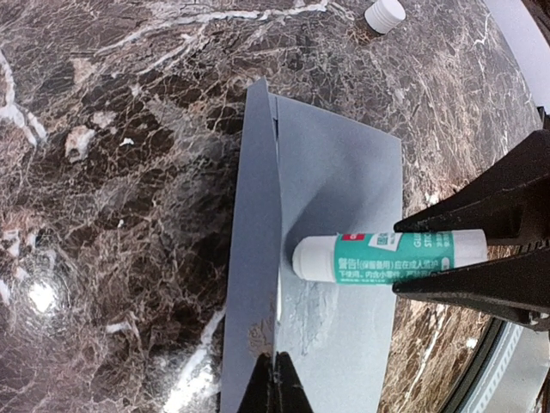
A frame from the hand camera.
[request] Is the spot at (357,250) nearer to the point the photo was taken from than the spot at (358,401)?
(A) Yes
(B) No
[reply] A
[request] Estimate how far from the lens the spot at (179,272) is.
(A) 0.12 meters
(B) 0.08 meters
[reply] A
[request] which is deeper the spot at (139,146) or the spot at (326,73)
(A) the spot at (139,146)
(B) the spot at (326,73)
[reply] B
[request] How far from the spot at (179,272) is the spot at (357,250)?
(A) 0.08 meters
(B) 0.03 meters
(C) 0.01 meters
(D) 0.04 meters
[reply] A
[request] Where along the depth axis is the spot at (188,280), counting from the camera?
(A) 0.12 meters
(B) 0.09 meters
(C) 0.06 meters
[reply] A
